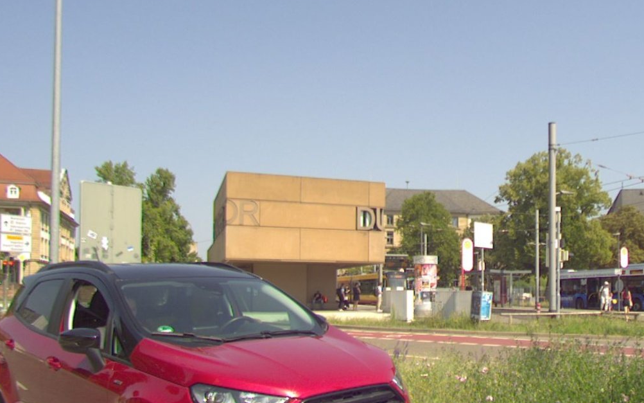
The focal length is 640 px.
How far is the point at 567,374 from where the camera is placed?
7.27 metres

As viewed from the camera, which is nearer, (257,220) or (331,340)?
(331,340)

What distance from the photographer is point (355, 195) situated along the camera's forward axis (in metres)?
37.9

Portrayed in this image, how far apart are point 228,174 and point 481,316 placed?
802 inches

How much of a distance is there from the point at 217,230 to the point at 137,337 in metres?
39.0

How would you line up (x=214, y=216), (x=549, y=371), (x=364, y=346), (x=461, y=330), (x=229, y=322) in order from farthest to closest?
1. (x=214, y=216)
2. (x=461, y=330)
3. (x=549, y=371)
4. (x=229, y=322)
5. (x=364, y=346)

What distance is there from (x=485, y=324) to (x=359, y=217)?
19.0 metres

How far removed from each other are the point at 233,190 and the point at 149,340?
1298 inches

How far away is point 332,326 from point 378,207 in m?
33.8

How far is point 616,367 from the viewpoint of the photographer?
6.15m

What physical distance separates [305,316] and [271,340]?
2.94 feet

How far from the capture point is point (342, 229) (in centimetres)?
3753

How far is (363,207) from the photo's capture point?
125ft

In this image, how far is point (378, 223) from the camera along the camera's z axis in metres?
38.2

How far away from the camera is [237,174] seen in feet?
120

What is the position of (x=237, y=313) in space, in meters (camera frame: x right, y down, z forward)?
(-0.73, 0.94, 5.67)

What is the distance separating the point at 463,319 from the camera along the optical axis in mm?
20684

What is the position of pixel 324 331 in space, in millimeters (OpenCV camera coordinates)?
(15, 904, 4593)

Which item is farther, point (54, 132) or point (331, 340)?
point (54, 132)

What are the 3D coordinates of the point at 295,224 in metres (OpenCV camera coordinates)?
(-1.46, 1.30, 36.97)

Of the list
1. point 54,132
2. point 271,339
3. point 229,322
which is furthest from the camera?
point 54,132

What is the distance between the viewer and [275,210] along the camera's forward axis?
36.9 metres

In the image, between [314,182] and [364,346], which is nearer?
[364,346]
